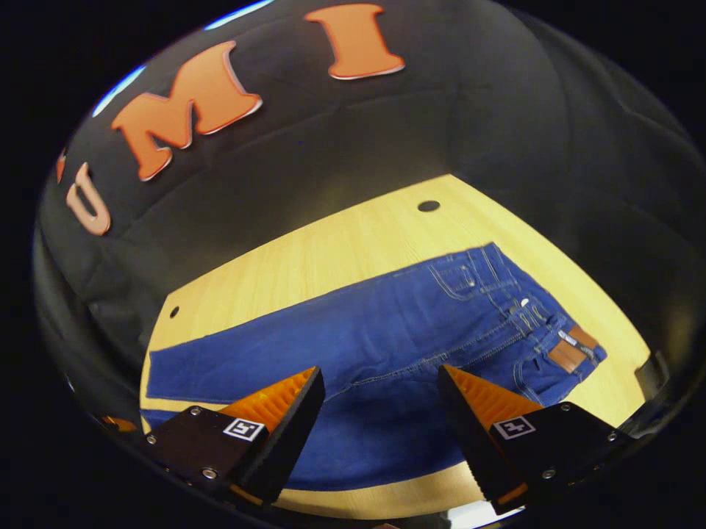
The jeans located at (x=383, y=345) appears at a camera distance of 30.2 cm.
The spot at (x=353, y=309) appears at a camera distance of 37.7 cm.
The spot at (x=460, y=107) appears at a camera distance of 44.2 cm.
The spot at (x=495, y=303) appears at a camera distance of 27.9 cm.
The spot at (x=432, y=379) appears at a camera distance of 23.6 cm.
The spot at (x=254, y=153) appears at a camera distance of 47.0 cm.
